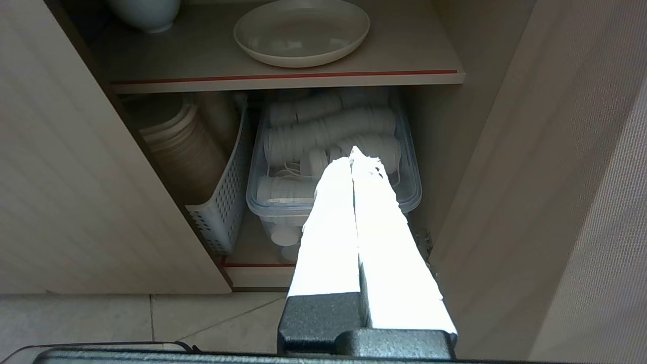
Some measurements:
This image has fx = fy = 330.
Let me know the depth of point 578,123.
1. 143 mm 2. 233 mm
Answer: 2.
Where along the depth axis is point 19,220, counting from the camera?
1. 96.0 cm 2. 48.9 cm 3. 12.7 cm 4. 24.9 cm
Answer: 2.
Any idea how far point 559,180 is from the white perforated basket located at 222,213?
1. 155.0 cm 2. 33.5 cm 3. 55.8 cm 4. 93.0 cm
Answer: 3.
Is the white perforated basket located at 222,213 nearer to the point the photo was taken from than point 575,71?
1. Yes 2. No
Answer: 2.
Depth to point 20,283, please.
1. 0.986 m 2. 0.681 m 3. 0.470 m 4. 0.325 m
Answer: 2.
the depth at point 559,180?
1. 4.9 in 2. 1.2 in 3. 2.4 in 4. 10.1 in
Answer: 4.
